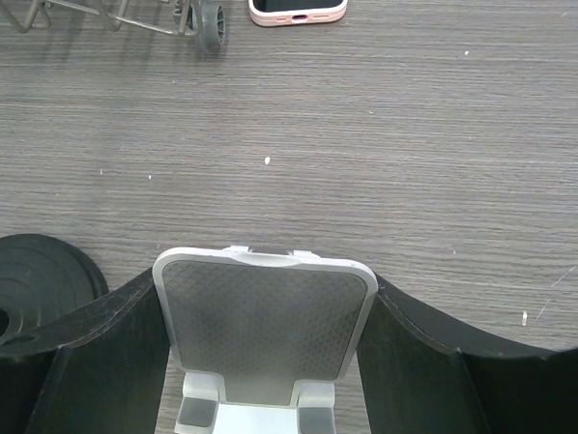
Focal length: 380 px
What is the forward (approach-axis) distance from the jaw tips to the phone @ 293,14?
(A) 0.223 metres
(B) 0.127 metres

(A) 0.223 metres

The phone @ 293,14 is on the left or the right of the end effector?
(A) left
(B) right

(B) right

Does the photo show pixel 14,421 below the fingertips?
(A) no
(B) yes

(B) yes

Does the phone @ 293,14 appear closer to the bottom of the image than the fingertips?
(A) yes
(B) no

(B) no

